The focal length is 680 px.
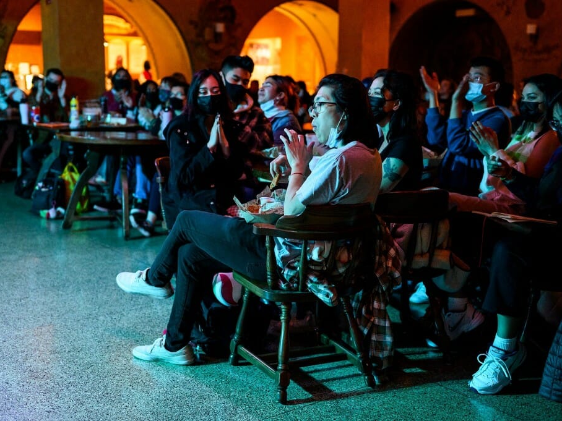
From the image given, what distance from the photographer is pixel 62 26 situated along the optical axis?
8927mm

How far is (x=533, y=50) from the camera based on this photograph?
38.7 ft

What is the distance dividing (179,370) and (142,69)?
51.4 ft

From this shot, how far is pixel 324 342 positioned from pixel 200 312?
0.61 metres

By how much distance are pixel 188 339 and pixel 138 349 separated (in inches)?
10.8

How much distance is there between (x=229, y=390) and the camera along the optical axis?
2.86m

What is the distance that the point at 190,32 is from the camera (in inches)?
503

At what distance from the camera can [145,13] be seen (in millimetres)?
13137

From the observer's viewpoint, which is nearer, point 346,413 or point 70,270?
point 346,413

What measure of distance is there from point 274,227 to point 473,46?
529 inches

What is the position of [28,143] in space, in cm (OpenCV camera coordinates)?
(-337, -89, 911)

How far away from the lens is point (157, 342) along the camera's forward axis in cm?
314

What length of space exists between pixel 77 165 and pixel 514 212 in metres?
4.30

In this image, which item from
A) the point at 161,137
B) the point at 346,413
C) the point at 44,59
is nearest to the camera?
the point at 346,413

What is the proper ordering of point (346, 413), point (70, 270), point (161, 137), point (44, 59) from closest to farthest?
point (346, 413), point (70, 270), point (161, 137), point (44, 59)

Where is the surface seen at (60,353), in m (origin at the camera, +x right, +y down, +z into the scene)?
(-1.03, 0.67, 3.20)

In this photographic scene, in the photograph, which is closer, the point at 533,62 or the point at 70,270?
the point at 70,270

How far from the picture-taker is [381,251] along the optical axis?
2879mm

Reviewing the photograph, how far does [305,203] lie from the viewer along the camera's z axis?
262 centimetres

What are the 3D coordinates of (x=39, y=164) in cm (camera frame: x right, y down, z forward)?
(-260, -49, 738)

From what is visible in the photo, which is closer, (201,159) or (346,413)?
(346,413)

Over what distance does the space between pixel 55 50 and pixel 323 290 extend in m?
7.41

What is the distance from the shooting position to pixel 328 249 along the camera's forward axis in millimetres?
2700
